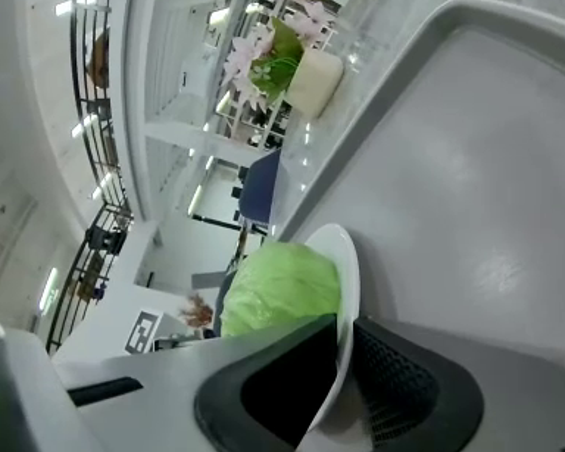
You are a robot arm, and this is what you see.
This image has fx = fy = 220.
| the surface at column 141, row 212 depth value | 4.40 meters |
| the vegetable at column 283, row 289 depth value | 0.13 meters |
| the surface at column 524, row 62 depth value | 0.04 meters |
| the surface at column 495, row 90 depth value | 0.06 meters |
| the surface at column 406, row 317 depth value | 0.09 meters |
